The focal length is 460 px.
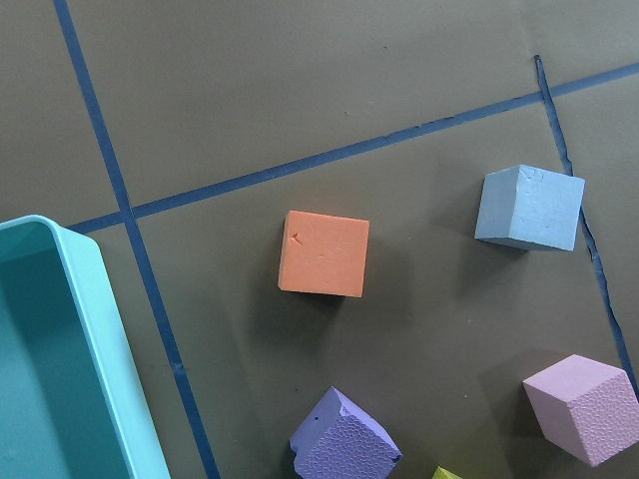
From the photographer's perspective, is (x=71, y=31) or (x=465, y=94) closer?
(x=71, y=31)

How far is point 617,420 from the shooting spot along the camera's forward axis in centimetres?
37.9

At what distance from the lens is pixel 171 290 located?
0.390 m

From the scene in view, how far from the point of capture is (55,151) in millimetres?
379

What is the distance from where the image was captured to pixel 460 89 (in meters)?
0.434

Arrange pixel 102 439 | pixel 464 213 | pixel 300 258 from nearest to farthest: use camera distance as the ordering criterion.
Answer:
1. pixel 300 258
2. pixel 102 439
3. pixel 464 213

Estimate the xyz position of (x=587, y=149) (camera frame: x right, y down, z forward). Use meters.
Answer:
(0.261, -0.091, 0.452)

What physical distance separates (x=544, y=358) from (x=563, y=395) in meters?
0.057

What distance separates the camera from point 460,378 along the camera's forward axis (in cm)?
42.6

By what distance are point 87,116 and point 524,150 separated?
39.2 cm

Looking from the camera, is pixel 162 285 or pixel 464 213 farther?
pixel 464 213

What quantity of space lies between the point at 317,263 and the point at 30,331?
9.32 inches

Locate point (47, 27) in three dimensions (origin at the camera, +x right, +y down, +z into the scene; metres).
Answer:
(-0.225, -0.177, 0.380)

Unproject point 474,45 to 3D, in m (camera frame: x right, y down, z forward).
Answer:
(0.146, -0.186, 0.437)

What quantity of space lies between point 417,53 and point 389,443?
1.110 ft

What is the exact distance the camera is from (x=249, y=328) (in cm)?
39.9

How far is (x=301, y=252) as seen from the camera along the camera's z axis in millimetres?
349

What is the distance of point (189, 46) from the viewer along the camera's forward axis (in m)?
0.397

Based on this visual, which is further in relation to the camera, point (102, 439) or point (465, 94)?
point (465, 94)

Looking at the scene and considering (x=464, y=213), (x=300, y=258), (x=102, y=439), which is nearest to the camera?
(x=300, y=258)

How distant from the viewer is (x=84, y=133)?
0.383 metres

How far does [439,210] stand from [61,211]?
32.5cm

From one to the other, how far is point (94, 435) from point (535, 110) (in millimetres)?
487
